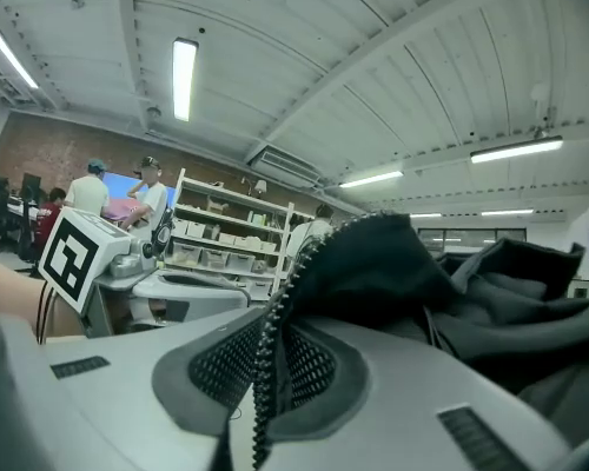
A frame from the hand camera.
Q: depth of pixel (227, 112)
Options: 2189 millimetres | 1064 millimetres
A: 2189 millimetres
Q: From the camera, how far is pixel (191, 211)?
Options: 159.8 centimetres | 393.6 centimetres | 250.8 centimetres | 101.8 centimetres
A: 250.8 centimetres
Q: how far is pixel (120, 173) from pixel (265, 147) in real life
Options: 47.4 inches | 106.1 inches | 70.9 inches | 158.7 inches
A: 106.1 inches
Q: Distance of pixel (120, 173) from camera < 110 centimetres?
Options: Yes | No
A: No
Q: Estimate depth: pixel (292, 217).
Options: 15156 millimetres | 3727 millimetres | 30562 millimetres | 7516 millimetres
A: 3727 millimetres
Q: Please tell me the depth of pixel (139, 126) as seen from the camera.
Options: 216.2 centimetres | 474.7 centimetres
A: 216.2 centimetres
